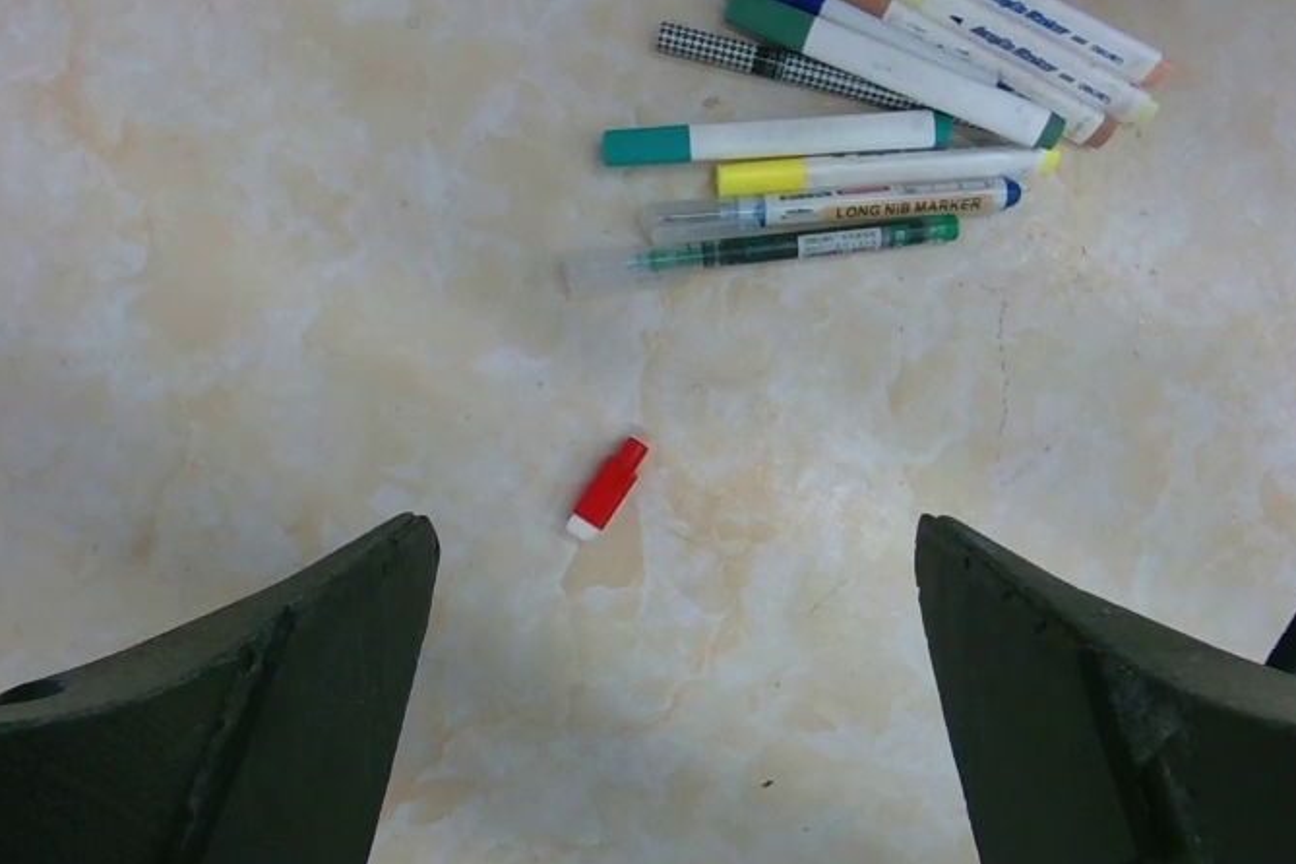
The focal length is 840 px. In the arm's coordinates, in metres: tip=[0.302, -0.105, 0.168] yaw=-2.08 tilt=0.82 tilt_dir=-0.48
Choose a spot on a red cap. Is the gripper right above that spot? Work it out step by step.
Red cap: pixel (615, 479)
Where the gripper would land: (687, 461)
Gap right in the picture ≈ -0.025 m
Gap up in the picture ≈ -0.006 m
Picture right, in the arm's axes = (cos(yaw), sin(yaw)) = (cos(-2.08), sin(-2.08)) = (-0.487, -0.873)
Picture up, in the arm's axes = (-sin(yaw), cos(yaw)) = (0.873, -0.487)
Move = gap right × picture right + gap up × picture up = -0.025 × (-0.487, -0.873) + (-0.006) × (0.873, -0.487) = (0.007, 0.025) m
Goal = tip + move = (0.302, -0.105) + (0.007, 0.025) = (0.309, -0.080) m
Distance to move = √(0.007² + 0.025²) = 0.026 m
Lined up (within 0.02 m)? 0.026 ≥ 0.02, so no
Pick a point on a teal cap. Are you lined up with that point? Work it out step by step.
Teal cap: pixel (632, 146)
Where the gripper would land: (687, 461)
Gap right in the picture ≈ -0.018 m
Gap up in the picture ≈ 0.111 m
Picture right, in the arm's axes = (cos(yaw), sin(yaw)) = (cos(-2.08), sin(-2.08)) = (-0.487, -0.873)
Picture up, in the arm's axes = (-sin(yaw), cos(yaw)) = (0.873, -0.487)
Move = gap right × picture right + gap up × picture up = -0.018 × (-0.487, -0.873) + 0.111 × (0.873, -0.487) = (0.106, -0.038) m
Goal = tip + move = (0.302, -0.105) + (0.106, -0.038) = (0.408, -0.143) m
Distance to move = √(0.106² + (-0.038)²) = 0.113 m
Lined up (within 0.02 m)? 0.113 ≥ 0.02, so no
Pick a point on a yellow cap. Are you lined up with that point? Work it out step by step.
Yellow cap: pixel (746, 179)
Where the gripper would land: (687, 461)
Gap right in the picture ≈ 0.021 m
Gap up in the picture ≈ 0.100 m
Picture right, in the arm's axes = (cos(yaw), sin(yaw)) = (cos(-2.08), sin(-2.08)) = (-0.487, -0.873)
Picture up, in the arm's axes = (-sin(yaw), cos(yaw)) = (0.873, -0.487)
Move = gap right × picture right + gap up × picture up = 0.021 × (-0.487, -0.873) + 0.100 × (0.873, -0.487) = (0.077, -0.067) m
Goal = tip + move = (0.302, -0.105) + (0.077, -0.067) = (0.379, -0.172) m
Distance to move = √(0.077² + (-0.067)²) = 0.102 m
Lined up (within 0.02 m)? 0.102 ≥ 0.02, so no
